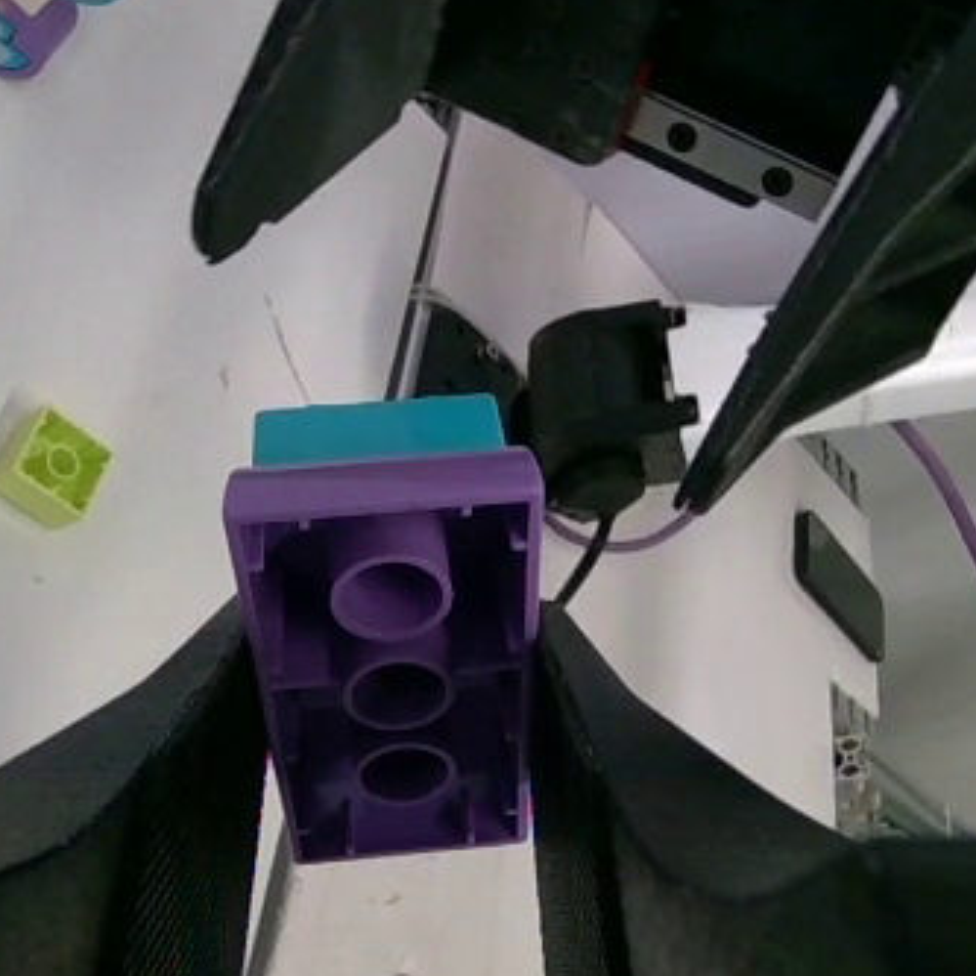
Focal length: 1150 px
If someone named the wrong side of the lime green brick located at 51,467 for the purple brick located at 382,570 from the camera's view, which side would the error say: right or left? left
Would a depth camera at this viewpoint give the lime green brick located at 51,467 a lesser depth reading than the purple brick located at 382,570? no
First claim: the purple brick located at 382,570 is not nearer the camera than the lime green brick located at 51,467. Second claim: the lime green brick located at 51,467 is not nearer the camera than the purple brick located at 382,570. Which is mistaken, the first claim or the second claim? the first claim
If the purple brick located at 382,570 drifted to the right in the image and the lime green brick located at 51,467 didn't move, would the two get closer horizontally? no
